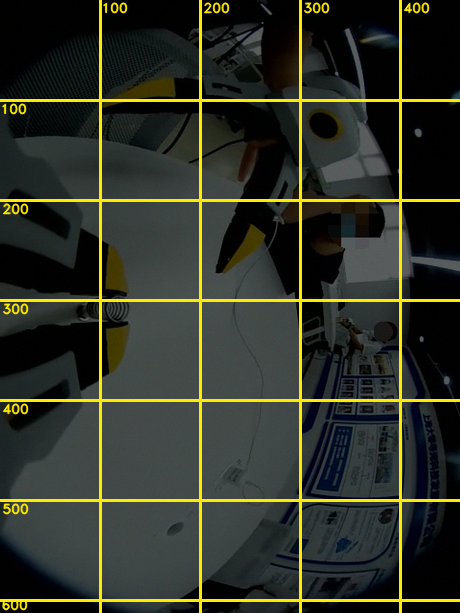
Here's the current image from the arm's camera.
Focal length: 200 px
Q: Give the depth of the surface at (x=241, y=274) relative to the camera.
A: Estimated at 39.0 cm.
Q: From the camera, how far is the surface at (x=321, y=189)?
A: Approximately 345.6 cm.
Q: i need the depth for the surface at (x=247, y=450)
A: Estimated at 37.7 cm.
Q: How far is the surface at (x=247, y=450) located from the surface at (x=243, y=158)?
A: Just about 53.2 cm.
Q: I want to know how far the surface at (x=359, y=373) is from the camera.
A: Maybe 291.6 cm.
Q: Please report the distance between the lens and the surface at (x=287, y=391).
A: About 59.9 cm.
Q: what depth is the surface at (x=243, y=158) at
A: It's roughly 18.8 cm from the lens.
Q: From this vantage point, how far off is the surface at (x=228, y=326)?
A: The depth is 34.3 cm.
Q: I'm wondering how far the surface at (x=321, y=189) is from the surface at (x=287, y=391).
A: The distance is about 450.8 cm.
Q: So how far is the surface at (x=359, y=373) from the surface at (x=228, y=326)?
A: Best guess: 374.0 cm.
